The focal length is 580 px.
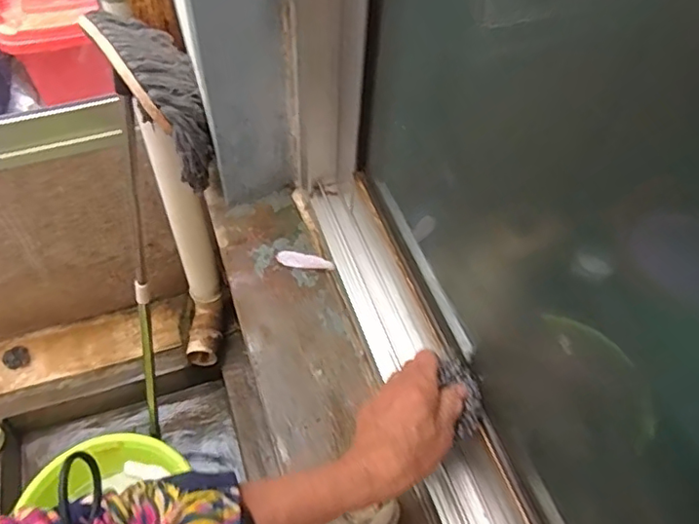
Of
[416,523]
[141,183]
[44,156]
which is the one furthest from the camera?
[141,183]

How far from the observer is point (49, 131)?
1.022m

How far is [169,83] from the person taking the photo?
668mm

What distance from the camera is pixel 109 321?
4.770 feet

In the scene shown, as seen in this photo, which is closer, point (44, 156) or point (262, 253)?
point (262, 253)

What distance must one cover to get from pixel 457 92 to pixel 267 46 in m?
1.027

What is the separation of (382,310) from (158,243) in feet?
2.843

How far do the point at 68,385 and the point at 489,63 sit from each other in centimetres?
131.2

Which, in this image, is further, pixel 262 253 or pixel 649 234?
pixel 649 234

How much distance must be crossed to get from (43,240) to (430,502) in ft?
3.415

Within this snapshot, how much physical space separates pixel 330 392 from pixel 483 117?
3.822ft

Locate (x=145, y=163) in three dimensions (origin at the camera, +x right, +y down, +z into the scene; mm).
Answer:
(-412, -200, 1148)

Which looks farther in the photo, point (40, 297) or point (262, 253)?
point (40, 297)

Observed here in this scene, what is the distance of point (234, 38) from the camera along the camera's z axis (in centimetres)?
58.6

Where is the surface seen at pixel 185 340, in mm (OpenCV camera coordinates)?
(-412, 198, 1436)

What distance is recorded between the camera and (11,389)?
4.413 feet

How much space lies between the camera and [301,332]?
65.7 centimetres

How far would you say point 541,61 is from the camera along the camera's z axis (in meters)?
1.508

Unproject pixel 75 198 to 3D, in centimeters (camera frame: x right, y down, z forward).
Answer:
(-57.0, -13.3, 117.2)

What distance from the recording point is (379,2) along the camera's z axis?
1.643ft

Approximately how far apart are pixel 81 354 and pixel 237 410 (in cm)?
41.4

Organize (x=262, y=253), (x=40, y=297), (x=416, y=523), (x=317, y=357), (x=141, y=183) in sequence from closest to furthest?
(x=416, y=523) → (x=317, y=357) → (x=262, y=253) → (x=141, y=183) → (x=40, y=297)

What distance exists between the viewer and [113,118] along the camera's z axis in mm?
1037
